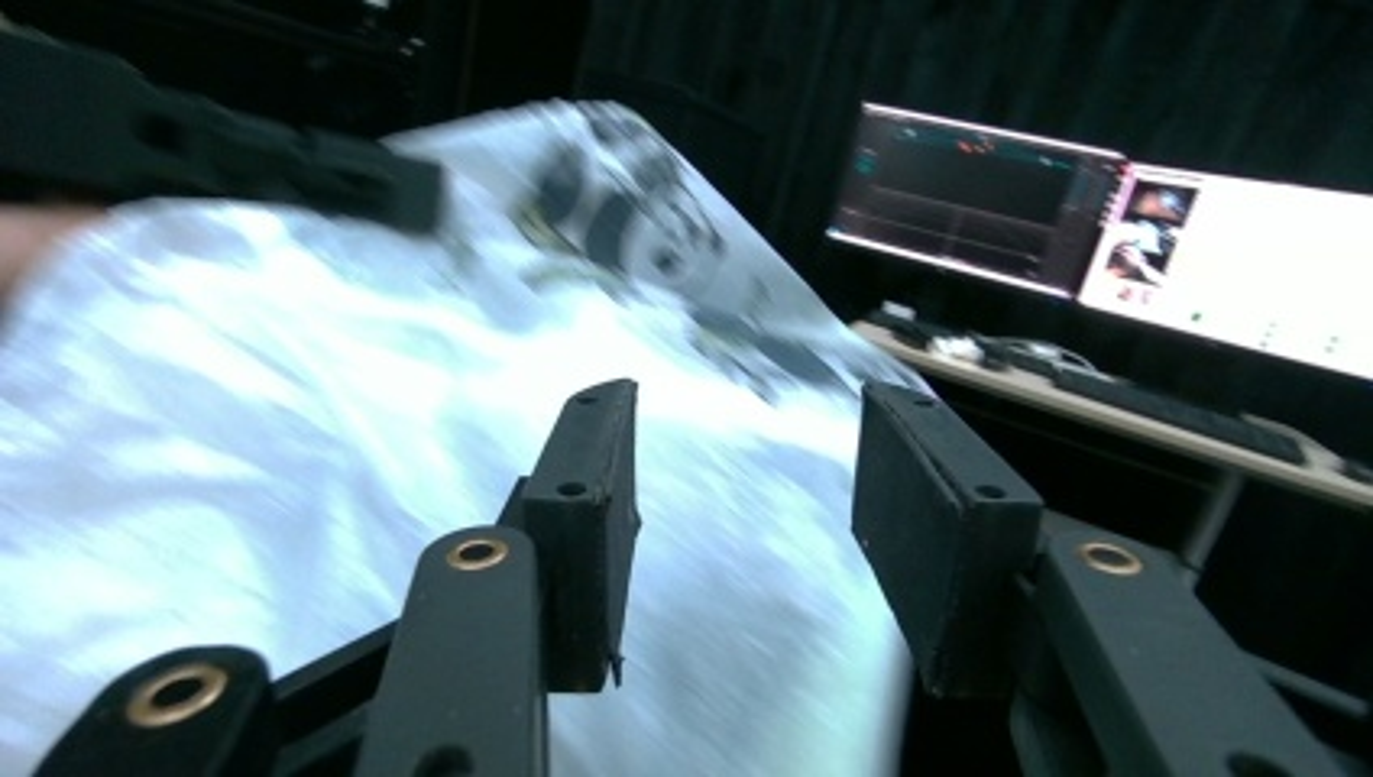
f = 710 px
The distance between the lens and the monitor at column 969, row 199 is 5.6ft.
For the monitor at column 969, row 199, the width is 1.1ft.
